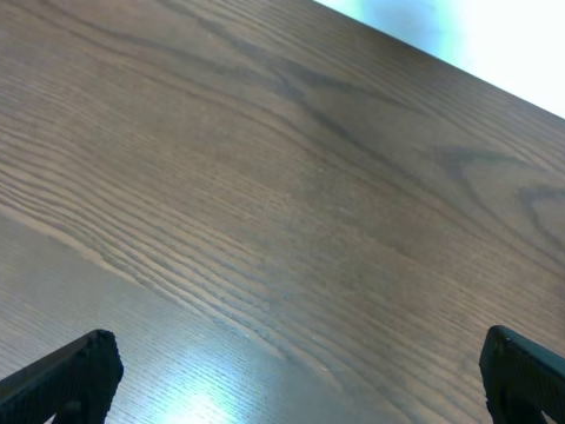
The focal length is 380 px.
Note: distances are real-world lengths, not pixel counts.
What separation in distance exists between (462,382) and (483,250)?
13.2 cm

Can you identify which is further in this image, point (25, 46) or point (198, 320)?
point (25, 46)

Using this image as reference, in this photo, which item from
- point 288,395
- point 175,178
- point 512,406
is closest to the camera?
point 512,406

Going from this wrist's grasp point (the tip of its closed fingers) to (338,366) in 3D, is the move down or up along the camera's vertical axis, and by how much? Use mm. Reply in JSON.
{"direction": "down", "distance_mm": 115}

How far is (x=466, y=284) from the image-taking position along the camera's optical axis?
38.0cm

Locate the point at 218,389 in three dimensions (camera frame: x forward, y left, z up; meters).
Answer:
(0.362, 0.061, -0.168)

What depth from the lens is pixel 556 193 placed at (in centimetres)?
39.5

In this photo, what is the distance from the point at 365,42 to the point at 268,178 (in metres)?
0.19

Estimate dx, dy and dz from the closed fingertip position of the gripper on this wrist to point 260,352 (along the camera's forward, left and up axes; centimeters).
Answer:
(27.3, 2.2, -10.2)

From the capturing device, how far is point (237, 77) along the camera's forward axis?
16.34 inches

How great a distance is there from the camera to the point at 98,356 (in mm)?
86

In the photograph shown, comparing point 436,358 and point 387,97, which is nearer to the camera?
point 436,358

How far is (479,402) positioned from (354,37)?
1.310ft

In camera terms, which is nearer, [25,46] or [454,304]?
[454,304]

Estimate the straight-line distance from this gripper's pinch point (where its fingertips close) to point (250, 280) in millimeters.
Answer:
288

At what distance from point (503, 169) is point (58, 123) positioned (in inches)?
18.67

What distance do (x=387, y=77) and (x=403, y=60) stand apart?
2.7 cm

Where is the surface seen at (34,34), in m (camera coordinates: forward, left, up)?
(0.423, 0.273, 0.195)

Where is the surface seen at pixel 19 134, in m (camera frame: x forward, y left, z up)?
(0.403, 0.276, 0.081)

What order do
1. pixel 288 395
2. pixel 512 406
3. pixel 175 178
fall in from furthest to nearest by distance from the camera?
pixel 175 178 → pixel 288 395 → pixel 512 406

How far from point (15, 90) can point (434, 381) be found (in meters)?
0.53

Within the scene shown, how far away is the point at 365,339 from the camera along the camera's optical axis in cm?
37.0

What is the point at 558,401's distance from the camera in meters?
0.07

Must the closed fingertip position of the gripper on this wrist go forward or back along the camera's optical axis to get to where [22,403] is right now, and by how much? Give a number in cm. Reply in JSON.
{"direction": "back", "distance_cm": 2.9}

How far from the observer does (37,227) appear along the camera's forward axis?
0.39 meters

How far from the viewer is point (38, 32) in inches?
16.66

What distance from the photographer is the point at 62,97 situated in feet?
1.35
